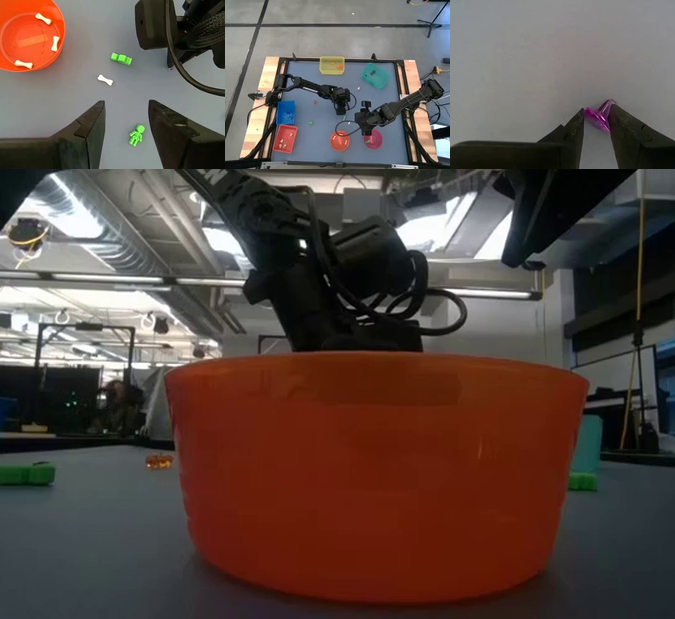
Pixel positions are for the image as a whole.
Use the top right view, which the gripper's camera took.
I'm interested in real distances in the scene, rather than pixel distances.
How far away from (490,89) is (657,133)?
10.1 cm

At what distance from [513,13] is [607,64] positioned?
0.075m

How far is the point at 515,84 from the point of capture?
0.342 feet

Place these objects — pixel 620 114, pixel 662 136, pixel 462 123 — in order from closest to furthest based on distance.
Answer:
pixel 662 136
pixel 620 114
pixel 462 123

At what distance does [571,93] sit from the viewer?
10.0 centimetres

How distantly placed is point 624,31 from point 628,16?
0.038 ft

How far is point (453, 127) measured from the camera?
10.5 cm

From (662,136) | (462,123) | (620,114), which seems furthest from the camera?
(462,123)

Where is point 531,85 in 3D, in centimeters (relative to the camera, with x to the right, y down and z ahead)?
(-2.0, 0.1, 10.3)

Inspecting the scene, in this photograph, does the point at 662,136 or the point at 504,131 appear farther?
the point at 504,131

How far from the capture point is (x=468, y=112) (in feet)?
0.346

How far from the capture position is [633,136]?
0.060 m

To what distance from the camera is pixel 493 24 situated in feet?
0.362

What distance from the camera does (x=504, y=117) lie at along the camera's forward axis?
103 mm

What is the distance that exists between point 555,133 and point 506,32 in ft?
0.263

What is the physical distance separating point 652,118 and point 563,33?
3.23 inches

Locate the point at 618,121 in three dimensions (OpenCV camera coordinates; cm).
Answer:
(2.9, 1.9, 7.6)

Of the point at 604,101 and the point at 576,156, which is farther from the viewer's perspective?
the point at 604,101

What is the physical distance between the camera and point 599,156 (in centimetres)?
9.4

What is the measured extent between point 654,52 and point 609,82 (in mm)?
37

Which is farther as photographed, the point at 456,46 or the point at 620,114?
the point at 456,46

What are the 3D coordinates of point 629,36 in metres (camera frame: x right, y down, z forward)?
(0.046, -0.033, 0.100)

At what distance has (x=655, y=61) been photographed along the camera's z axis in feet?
0.315
